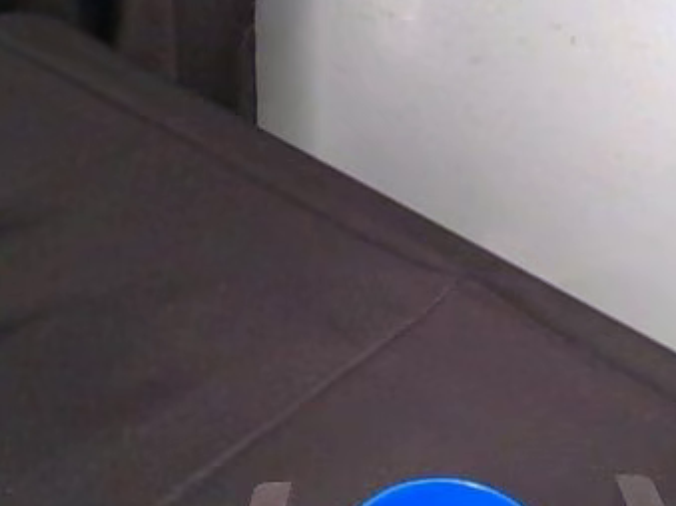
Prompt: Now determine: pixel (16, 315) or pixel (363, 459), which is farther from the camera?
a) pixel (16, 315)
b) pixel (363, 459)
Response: a)

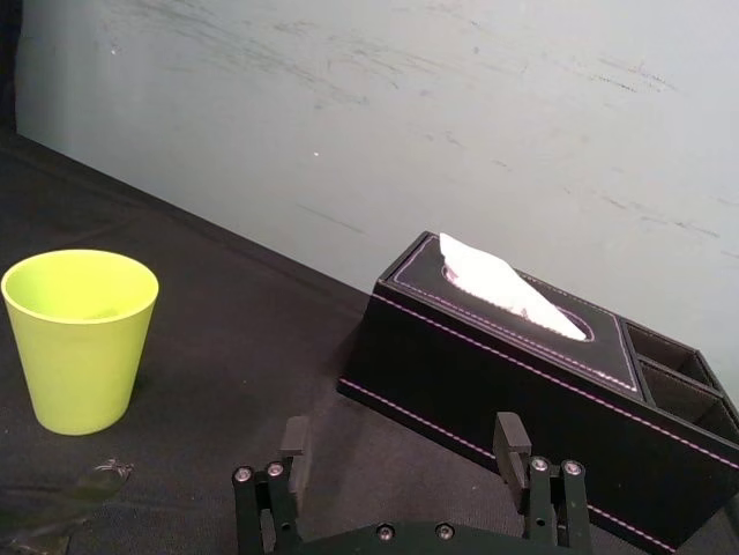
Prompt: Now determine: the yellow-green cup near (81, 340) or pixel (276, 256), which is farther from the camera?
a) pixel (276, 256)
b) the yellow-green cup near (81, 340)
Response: a)

